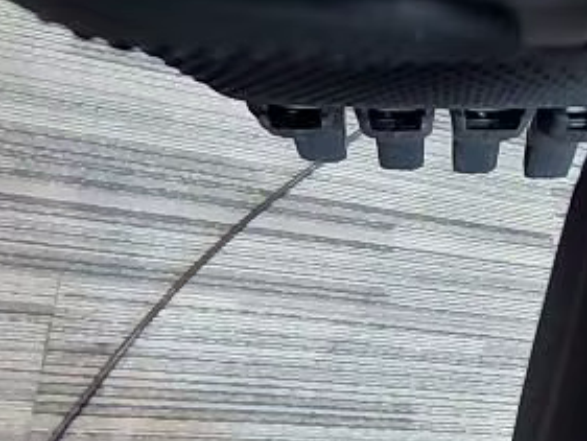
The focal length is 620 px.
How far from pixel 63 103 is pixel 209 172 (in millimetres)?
133

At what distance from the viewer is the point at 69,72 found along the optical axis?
609mm

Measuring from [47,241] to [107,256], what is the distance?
0.157ft

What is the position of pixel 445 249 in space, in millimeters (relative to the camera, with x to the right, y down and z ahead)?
(153, 30, 618)

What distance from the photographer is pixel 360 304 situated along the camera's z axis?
603mm

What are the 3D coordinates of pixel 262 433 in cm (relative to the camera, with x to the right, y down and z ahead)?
(-2.7, 19.4, 58.2)

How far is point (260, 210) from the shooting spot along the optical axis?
607 millimetres

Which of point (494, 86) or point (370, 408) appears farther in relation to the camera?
point (370, 408)

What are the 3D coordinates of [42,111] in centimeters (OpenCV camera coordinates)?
(-20.9, -9.3, 60.6)

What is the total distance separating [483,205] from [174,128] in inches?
12.14

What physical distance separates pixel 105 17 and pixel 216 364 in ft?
1.773

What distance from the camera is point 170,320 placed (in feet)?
1.927

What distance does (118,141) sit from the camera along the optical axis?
60.5cm

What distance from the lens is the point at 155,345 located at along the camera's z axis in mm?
585

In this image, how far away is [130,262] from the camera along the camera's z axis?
0.594m

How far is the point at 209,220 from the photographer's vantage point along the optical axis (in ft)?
1.977

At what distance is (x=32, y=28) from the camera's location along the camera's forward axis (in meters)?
0.612

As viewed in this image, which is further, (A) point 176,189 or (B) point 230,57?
(A) point 176,189

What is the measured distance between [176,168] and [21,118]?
12.9 centimetres

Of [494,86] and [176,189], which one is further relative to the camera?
[176,189]

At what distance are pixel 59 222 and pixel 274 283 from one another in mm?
185
